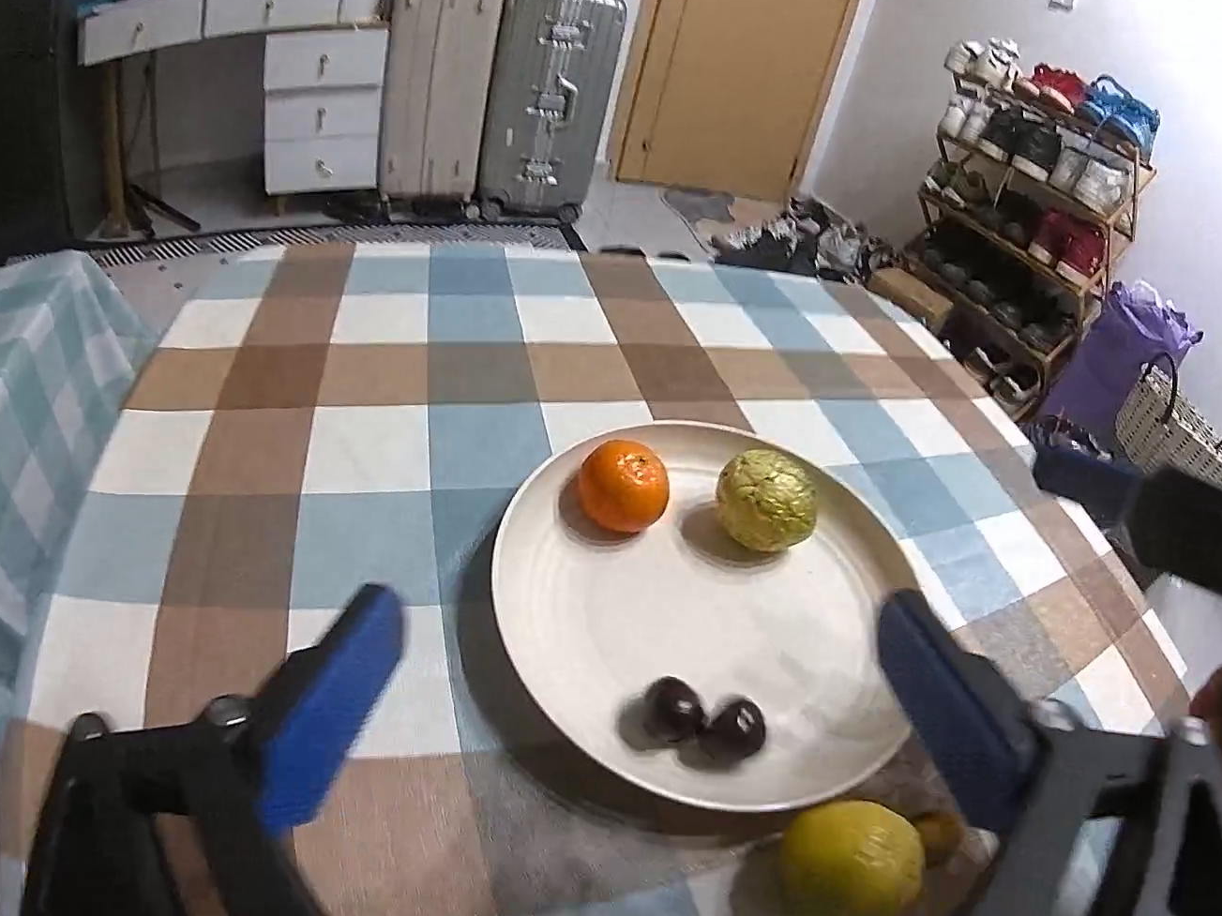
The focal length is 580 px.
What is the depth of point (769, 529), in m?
0.258
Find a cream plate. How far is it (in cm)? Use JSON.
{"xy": [599, 613], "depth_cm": 23.5}
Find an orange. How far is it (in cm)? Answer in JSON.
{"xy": [620, 482], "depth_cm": 25.2}
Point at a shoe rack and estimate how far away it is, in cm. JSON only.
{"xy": [1115, 228], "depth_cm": 115.0}
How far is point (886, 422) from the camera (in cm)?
41.4
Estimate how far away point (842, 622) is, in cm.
25.7
